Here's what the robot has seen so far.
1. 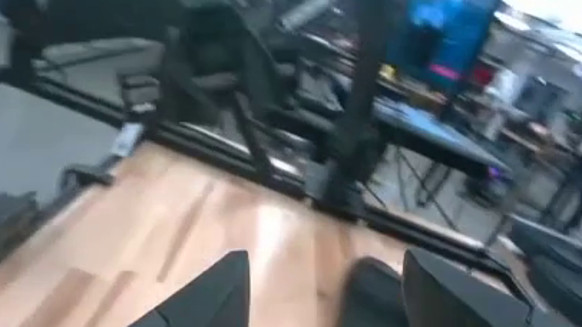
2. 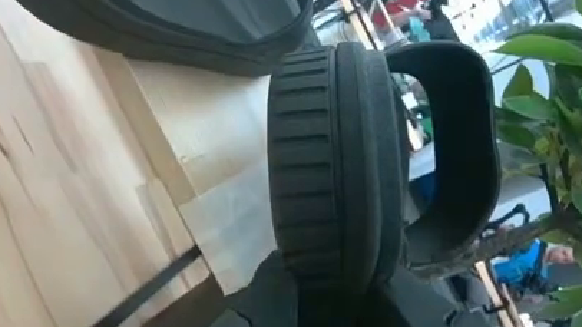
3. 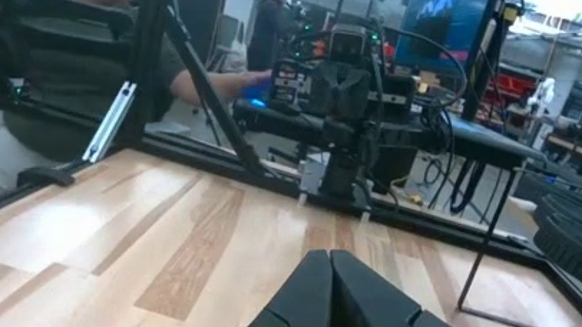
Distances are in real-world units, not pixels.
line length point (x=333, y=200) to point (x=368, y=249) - 13.3 cm
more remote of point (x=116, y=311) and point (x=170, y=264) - Point (x=170, y=264)
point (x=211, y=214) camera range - 63.5 cm
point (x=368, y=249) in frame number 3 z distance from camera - 67.2 cm
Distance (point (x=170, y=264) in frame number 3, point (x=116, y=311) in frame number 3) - 9.9 cm
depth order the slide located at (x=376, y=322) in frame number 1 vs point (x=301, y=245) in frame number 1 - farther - Point (x=301, y=245) in frame number 1
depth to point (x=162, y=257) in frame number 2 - 38.9 cm
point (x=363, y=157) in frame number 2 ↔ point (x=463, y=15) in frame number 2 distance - 380.6 cm
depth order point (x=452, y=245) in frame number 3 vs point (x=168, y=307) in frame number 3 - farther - Point (x=452, y=245) in frame number 3
